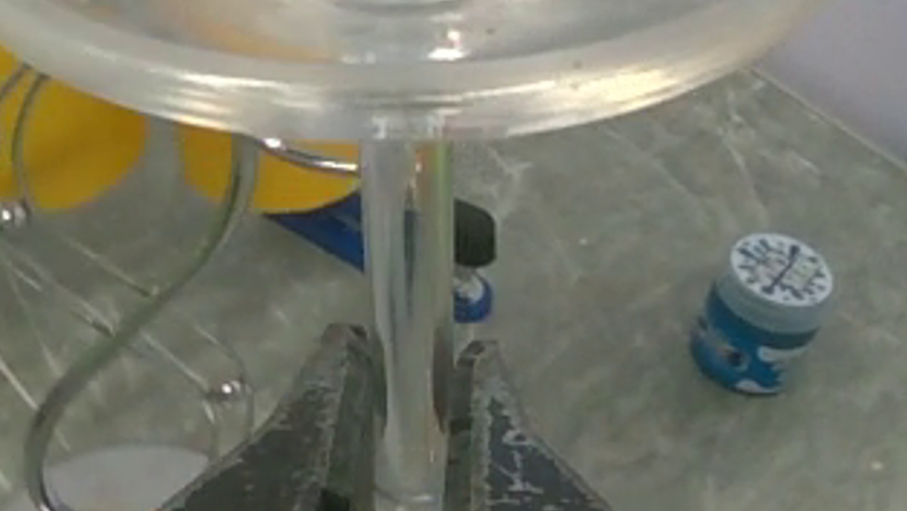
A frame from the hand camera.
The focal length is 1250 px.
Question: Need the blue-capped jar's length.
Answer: My estimate is 0.092 metres.

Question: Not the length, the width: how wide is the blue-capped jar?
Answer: Something like 0.059 metres.

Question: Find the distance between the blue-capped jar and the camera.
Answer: About 0.669 metres from the camera.

